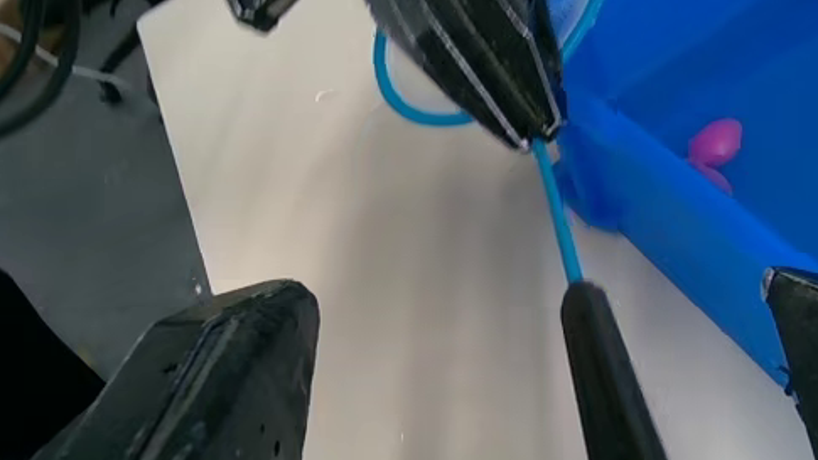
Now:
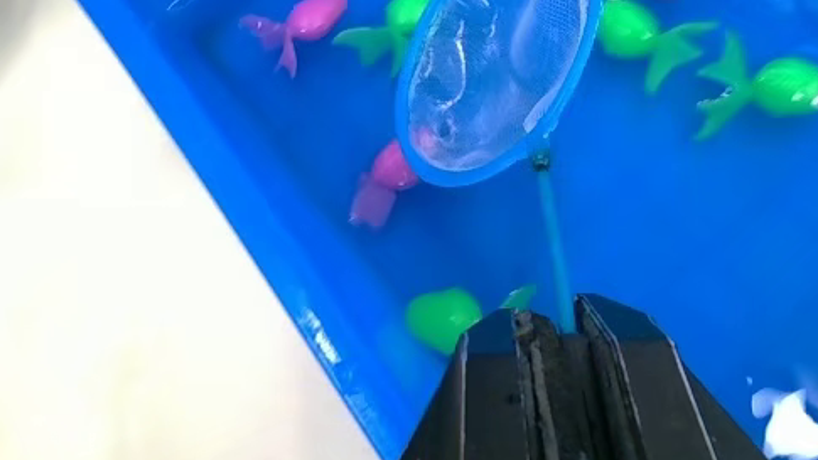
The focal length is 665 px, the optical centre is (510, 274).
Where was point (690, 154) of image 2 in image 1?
out of view
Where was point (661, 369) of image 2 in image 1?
on the gripper
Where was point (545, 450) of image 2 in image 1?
on the gripper
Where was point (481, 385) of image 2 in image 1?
on the gripper
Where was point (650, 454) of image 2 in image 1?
on the gripper
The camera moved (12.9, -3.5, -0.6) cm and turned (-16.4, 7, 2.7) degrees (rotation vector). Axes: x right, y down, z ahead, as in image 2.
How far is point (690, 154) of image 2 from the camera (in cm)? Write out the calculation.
In image 1: out of view, so can't triangulate
Estimated depth: about 20.1 cm
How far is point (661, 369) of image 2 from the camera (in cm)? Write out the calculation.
In image 1: it moves with the camera, so can't triangulate
Estimated depth: about 7.0 cm
